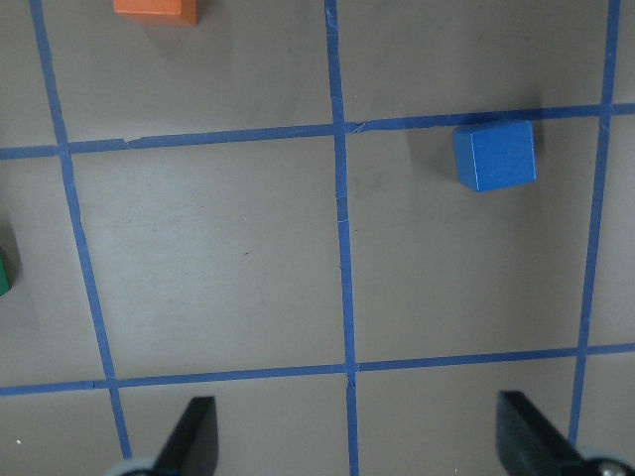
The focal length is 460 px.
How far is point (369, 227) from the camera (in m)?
0.432
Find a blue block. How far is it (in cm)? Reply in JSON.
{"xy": [494, 156], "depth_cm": 36.6}
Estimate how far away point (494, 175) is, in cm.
37.0
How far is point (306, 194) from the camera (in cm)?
42.3
